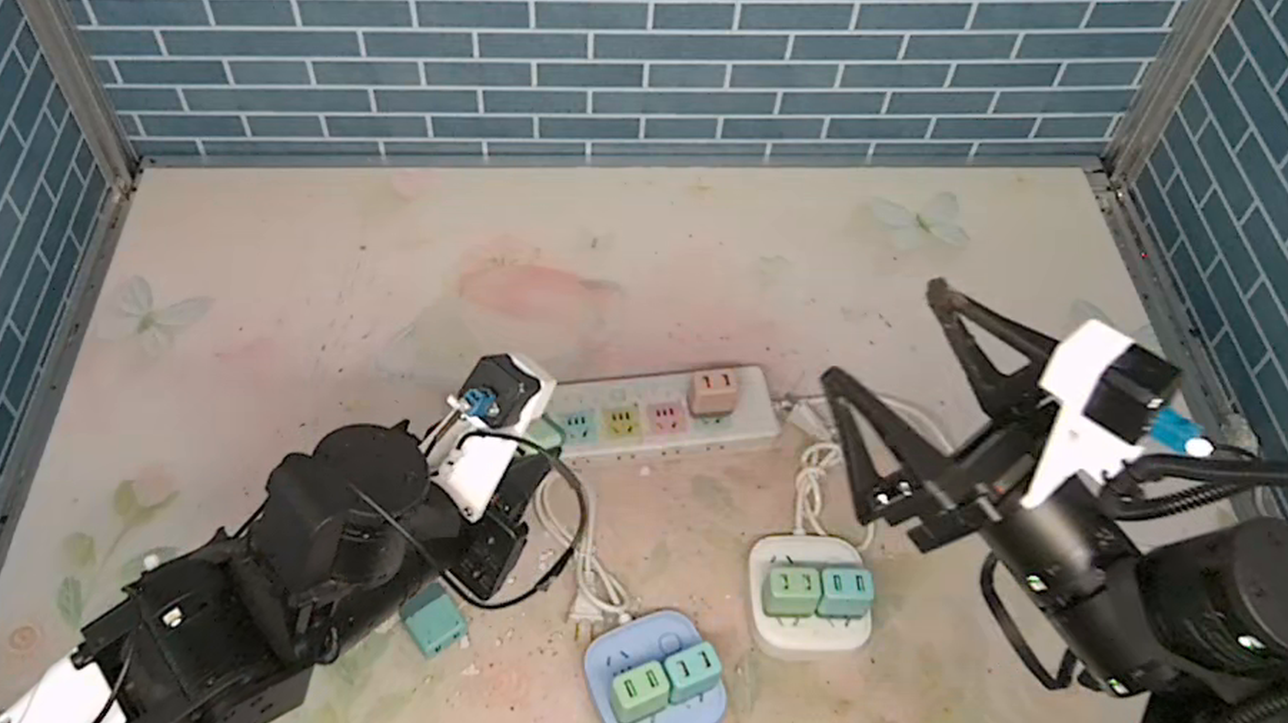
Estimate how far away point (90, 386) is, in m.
1.048
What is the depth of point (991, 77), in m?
1.188
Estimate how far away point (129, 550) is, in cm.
93.0
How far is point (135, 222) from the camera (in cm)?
118.5
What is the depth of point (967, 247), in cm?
116.8
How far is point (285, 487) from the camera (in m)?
0.482
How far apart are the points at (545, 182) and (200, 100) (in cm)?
40.8
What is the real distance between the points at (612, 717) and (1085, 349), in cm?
50.9
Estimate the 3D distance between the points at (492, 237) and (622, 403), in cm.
27.1
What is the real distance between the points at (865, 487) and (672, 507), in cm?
44.6
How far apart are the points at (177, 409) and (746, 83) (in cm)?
69.7
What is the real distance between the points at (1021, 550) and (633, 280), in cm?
63.1
